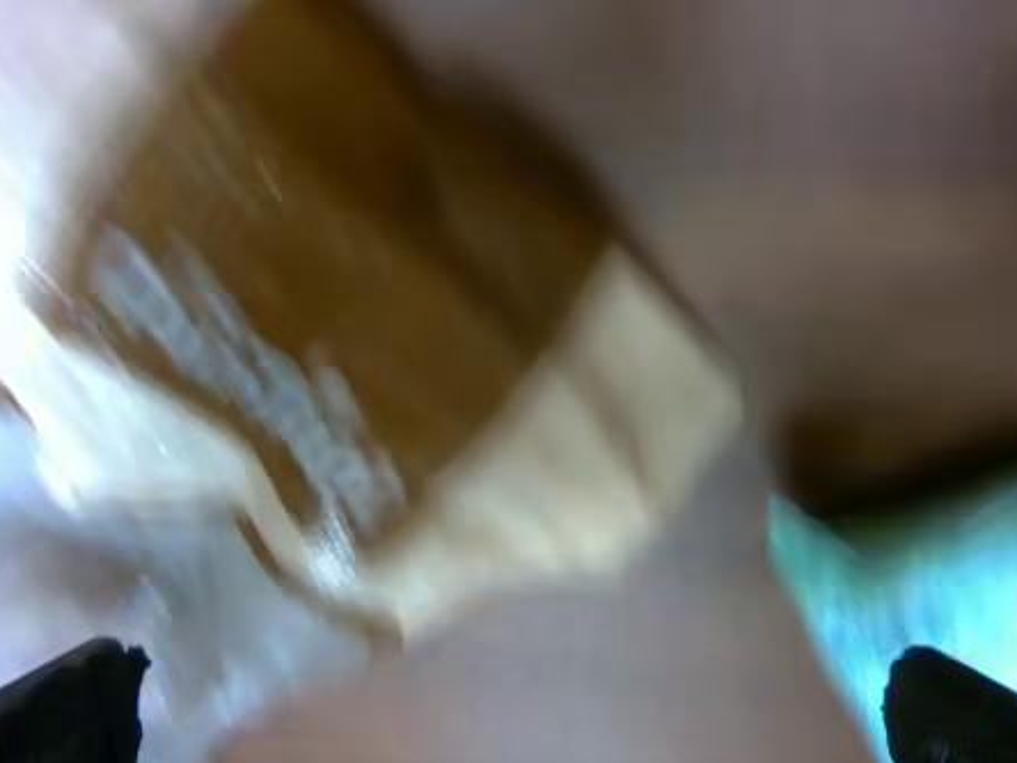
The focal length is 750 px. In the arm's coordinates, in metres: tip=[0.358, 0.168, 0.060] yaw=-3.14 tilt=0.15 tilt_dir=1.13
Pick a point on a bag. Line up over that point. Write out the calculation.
Bag: pixel (264, 392)
Where the gripper would land: (555, 406)
Offset right in the picture ≈ -0.061 m
Offset up in the picture ≈ 0.000 m
Picture right, in the arm's axes = (cos(yaw), sin(yaw)) = (cos(-3.14), sin(-3.14)) = (-1.000, -0.002)
Picture up, in the arm's axes = (-sin(yaw), cos(yaw)) = (0.002, -1.000)
Move = offset right · picture right + offset up · picture up = -0.061 · (-1.000, -0.002) + 0.000 · (0.002, -1.000) = (0.061, 0.000) m
New position = tip + move = (0.358, 0.168) + (0.061, 0.000) = (0.419, 0.168) m
Distance to move = √(0.061² + 0.000²) = 0.061 m
Lined up already (within 0.02 m)? 0.061 ≥ 0.02, so no
